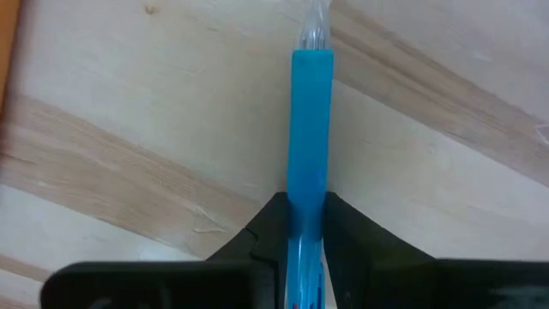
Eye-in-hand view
### Is the blue pen less than 1 centimeter from the gripper's fingertips? Answer yes or no.
no

